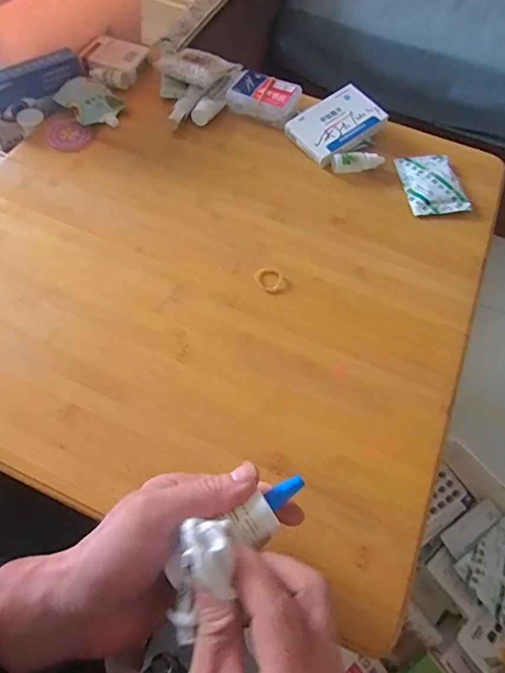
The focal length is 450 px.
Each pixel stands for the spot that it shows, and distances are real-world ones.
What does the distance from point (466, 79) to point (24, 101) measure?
911 millimetres

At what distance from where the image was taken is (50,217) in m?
0.495

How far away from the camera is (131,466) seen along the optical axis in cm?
37.2

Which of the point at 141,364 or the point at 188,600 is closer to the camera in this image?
the point at 188,600

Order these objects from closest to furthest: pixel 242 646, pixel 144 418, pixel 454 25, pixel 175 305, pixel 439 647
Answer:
pixel 242 646
pixel 144 418
pixel 175 305
pixel 439 647
pixel 454 25

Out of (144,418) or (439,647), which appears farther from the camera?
(439,647)

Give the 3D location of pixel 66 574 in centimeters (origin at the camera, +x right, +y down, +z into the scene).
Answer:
(-10.4, 13.3, 25.2)

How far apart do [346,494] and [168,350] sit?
0.203 meters

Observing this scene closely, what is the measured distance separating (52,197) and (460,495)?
607 millimetres

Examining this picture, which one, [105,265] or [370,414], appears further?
[105,265]

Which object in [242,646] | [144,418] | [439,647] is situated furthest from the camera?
[439,647]

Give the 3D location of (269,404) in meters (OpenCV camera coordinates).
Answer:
(0.015, 0.061, 0.406)

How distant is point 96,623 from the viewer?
0.253m

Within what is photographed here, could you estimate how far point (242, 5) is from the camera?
975 millimetres

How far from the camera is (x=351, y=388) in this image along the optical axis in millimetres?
418

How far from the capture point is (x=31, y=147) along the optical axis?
1.826 ft

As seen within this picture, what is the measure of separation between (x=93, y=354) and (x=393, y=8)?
111.2 centimetres

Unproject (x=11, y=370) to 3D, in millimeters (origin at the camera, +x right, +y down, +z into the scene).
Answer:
(-218, 31, 408)

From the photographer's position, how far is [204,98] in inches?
23.35

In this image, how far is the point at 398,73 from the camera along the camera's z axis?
104.2 cm

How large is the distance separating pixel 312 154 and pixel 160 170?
18.8cm

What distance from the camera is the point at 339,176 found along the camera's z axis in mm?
558

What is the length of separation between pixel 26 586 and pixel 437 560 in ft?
1.492
